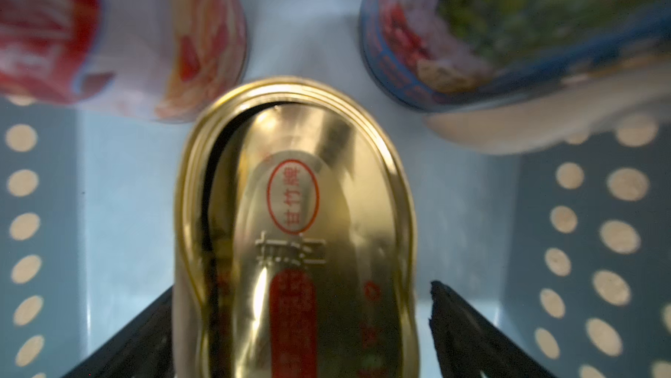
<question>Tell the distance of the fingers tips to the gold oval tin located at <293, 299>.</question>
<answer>1 inch.</answer>
